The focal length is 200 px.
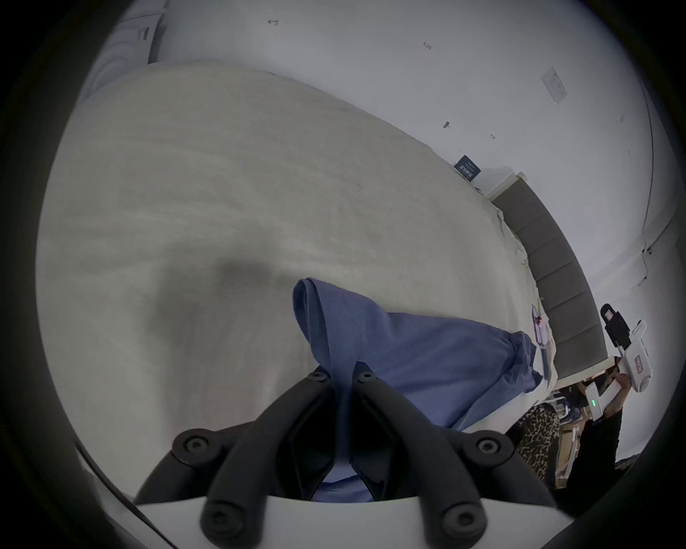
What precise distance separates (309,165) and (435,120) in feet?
3.11

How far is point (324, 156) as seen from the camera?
0.30 m

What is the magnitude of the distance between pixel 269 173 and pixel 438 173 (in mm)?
650

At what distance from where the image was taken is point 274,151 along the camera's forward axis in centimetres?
25.3

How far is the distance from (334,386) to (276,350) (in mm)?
79

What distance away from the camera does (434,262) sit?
1.042 ft

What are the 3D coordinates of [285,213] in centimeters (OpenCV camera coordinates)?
(-6.5, -6.9, 21.4)

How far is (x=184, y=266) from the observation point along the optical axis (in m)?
0.14

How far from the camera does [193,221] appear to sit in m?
0.16

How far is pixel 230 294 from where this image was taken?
15.1 centimetres

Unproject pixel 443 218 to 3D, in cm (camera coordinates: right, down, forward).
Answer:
(23.1, -13.1, 42.4)

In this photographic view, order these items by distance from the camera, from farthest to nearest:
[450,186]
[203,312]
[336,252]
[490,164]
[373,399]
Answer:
[490,164]
[450,186]
[336,252]
[203,312]
[373,399]

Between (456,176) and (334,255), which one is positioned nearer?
(334,255)

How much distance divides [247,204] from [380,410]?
0.22 meters

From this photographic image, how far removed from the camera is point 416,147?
722 millimetres

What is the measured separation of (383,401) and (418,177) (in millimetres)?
548

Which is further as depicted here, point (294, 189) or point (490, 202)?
point (490, 202)

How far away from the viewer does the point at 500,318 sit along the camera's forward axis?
0.38 meters

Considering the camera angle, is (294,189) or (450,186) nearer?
(294,189)

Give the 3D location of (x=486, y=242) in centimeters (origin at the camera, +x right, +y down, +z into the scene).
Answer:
(46.1, -10.6, 54.6)

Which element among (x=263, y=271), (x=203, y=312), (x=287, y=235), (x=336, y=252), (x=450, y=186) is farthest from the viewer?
(x=450, y=186)

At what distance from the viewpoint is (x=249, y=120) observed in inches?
10.38

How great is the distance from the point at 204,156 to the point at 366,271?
10.15 inches
